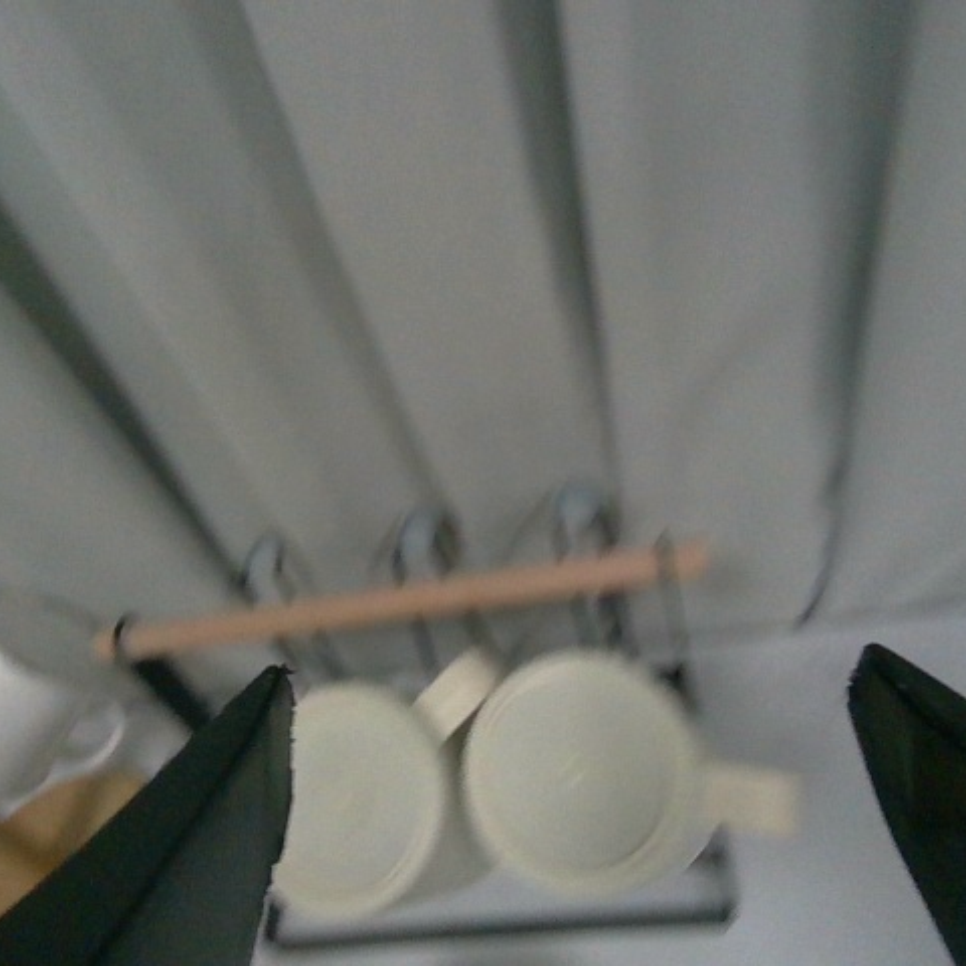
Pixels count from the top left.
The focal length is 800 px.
Left or right of the gripper: the small white mug at [594, 789]? Use a full sentence.
Horizontally, the small white mug at [594, 789] is offset from the gripper to the right.

tcp to the small white mug at [594, 789] along the approach axis, how far
(in millimetres) Roughly is fine. Use a full sentence.
Along the gripper's pointing direction, the small white mug at [594, 789] lies ahead of the fingertips by 81 mm.

